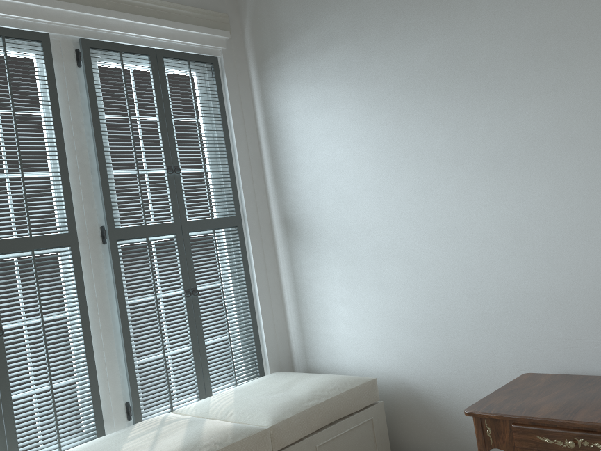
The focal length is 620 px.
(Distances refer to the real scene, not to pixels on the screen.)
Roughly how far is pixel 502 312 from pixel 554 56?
114cm

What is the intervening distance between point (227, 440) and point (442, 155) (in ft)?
5.32

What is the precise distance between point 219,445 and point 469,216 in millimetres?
1505

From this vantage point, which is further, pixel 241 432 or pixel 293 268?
pixel 293 268

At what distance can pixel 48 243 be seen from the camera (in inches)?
112

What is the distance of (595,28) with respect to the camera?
243 centimetres

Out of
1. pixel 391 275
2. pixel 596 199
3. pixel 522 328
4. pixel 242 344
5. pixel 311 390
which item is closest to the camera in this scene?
pixel 596 199

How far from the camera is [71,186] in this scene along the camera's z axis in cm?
301

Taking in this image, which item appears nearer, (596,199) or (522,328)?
(596,199)

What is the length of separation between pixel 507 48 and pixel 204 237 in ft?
6.06

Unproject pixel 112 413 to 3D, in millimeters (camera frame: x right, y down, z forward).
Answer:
(-911, 913, 3017)

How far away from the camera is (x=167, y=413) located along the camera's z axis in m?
3.16

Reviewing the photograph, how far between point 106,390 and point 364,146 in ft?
5.87

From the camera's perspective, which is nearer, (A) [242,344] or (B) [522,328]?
(B) [522,328]

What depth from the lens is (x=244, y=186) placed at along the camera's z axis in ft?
12.3

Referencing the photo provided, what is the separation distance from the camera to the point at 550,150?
2.60 metres

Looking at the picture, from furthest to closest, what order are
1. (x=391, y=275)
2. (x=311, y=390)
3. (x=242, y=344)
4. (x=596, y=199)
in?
(x=242, y=344)
(x=391, y=275)
(x=311, y=390)
(x=596, y=199)

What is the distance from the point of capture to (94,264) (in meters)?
3.04

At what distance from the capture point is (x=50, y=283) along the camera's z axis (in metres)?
2.83

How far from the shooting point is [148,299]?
10.4 ft

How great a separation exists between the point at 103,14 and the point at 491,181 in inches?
83.4

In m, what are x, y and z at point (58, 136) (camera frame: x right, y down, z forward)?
(-1.15, -0.42, 2.94)

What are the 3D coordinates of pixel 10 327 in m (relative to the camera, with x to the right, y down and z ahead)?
(-1.25, 0.44, 2.69)
